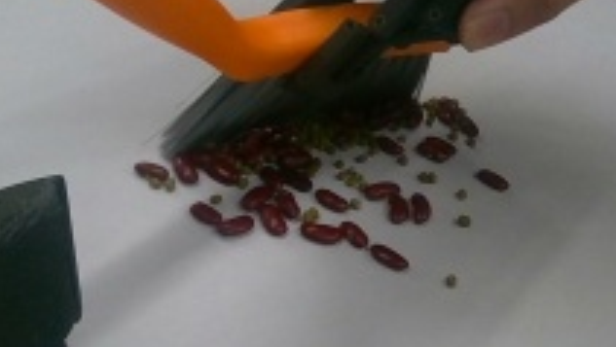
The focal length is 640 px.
Q1. camera to the spot at pixel x=407, y=339 distance pls
(Unit: mm) Tell me briefly.
A1. Close to 224 mm.

Q2. For the spot at pixel x=299, y=83 and the spot at pixel x=538, y=91, which is farther from the camera? Tell me briefly.
A2. the spot at pixel x=538, y=91

Q3. What's the straight distance from the spot at pixel x=299, y=83 over to the spot at pixel x=538, y=91 (mm)? Tell me briefly.
A3. About 195 mm.

Q4. I'd like the distance from the camera to the spot at pixel x=395, y=173. (Unit: mm) Tell me briefly.
A4. Its depth is about 298 mm.

